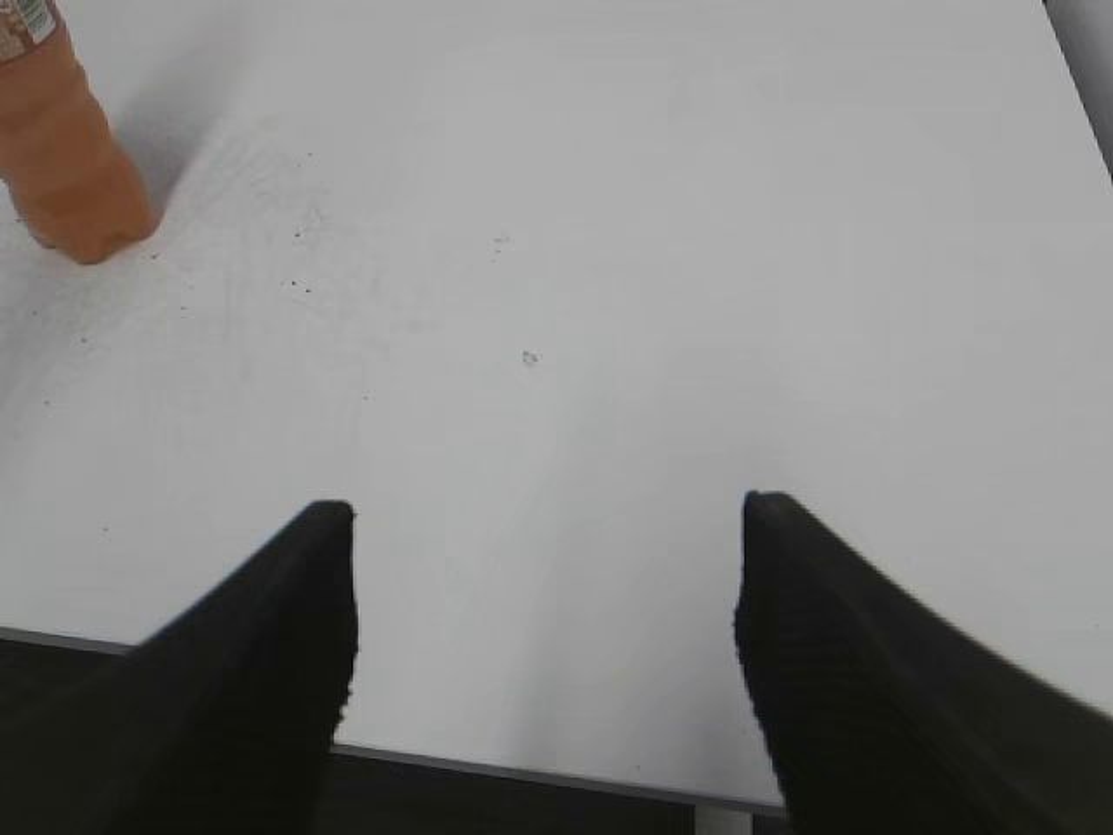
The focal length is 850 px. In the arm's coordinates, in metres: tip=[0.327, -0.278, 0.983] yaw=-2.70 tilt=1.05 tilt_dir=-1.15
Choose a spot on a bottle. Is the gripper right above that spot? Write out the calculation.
Bottle: at (79, 195)
Going straight down, the gripper lands at: (518, 826)
Gap right in the picture ≈ -0.219 m
Gap up in the picture ≈ 0.278 m
Picture right, in the arm's axes = (cos(yaw), sin(yaw)) = (cos(-2.70), sin(-2.70)) = (-0.904, -0.427)
Picture up, in the arm's axes = (-sin(yaw), cos(yaw)) = (0.427, -0.904)
Move = gap right × picture right + gap up × picture up = -0.219 × (-0.904, -0.427) + 0.278 × (0.427, -0.904) = (0.317, -0.158) m
Target = tip + move = (0.327, -0.278) + (0.317, -0.158) = (0.644, -0.436) m
Length of the move = √(0.317² + (-0.158)²) = 0.354 m
Lined up (within 0.02 m)? 0.354 ≥ 0.02, so no
